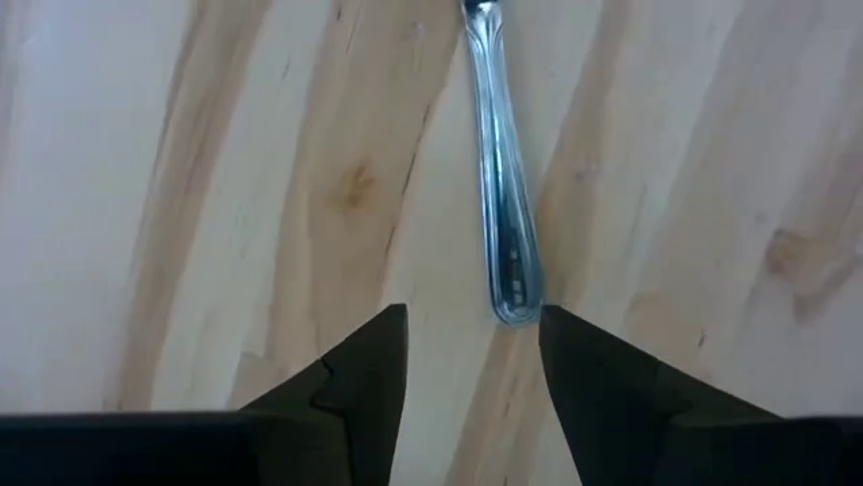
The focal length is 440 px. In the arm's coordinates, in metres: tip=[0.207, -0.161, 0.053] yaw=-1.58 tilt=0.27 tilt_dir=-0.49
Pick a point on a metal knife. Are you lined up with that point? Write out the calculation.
Metal knife: at (502, 177)
Going straight down, the gripper lands at: (446, 284)
Gap right in the picture: about 0.019 m
Gap up in the picture: about 0.038 m
Picture right, in the arm's axes = (cos(yaw), sin(yaw)) = (cos(-1.58), sin(-1.58)) = (-0.009, -1.000)
Picture up, in the arm's axes = (-sin(yaw), cos(yaw)) = (1.000, -0.009)
Move = gap right * picture right + gap up * picture up = 0.019 * (-0.009, -1.000) + 0.038 * (1.000, -0.009) = (0.038, -0.019) m
New position = tip + move = (0.207, -0.161) + (0.038, -0.019) = (0.245, -0.180) m
Length of the move = sqrt(0.038^2 + (-0.019)^2) = 0.042 m
Lined up (within 0.02 m)? 0.042 >= 0.02, so no
